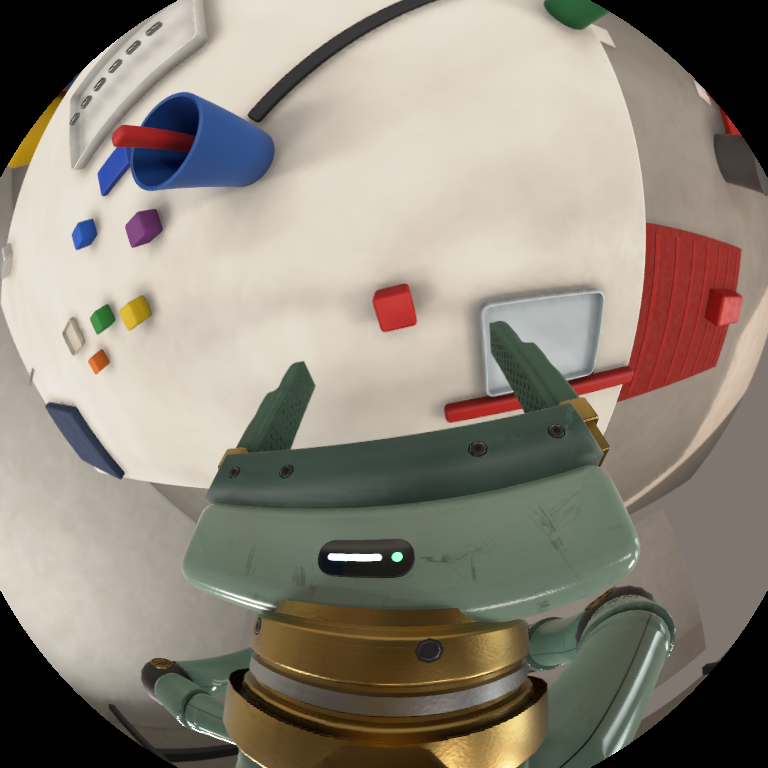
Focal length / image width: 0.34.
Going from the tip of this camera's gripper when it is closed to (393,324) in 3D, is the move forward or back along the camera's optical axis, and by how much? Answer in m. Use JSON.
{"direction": "forward", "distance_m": 0.062}

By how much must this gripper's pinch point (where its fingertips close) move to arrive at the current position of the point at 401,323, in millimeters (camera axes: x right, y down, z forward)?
(7, -33, 62)

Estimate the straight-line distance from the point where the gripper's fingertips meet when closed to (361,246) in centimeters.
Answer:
11.8

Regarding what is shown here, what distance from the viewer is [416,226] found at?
0.193 metres

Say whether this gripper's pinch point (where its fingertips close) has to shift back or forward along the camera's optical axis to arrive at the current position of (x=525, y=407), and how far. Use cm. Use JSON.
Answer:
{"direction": "back", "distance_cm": 5.1}

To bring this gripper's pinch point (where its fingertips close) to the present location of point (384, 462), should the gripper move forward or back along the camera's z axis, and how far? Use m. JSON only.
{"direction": "back", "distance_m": 0.090}

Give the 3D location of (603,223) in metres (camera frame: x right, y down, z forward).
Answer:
(0.221, -0.162, 0.163)

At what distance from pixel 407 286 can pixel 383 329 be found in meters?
0.043

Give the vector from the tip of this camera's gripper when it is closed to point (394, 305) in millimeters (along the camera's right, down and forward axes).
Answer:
(1, -46, 53)

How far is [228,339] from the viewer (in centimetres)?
26.1

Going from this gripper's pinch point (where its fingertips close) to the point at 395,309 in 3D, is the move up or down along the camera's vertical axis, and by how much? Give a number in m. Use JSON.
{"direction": "up", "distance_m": 0.044}

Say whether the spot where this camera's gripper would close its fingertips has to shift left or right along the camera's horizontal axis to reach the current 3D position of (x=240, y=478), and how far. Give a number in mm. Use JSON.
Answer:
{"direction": "left", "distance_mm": 51}

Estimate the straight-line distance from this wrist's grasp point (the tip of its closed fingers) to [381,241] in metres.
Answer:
0.117

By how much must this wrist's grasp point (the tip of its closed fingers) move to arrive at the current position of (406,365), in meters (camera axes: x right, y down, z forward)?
(0.016, -0.003, 0.122)

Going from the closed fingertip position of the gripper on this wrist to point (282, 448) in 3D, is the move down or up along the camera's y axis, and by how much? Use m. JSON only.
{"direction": "down", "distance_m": 0.047}

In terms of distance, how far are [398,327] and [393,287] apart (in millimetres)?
36

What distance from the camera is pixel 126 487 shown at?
2099mm

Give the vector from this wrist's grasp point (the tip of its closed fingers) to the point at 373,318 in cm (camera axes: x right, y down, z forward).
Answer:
(-1.7, -4.6, 9.3)

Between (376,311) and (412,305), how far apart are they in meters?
0.030

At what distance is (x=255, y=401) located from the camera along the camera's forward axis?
0.313 m
